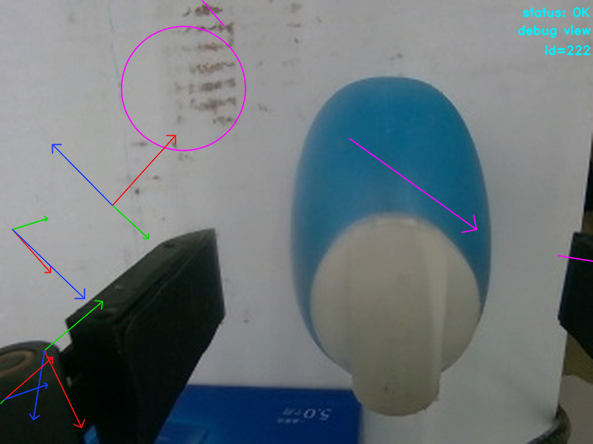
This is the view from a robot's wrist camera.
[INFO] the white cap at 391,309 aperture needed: 31 millimeters.
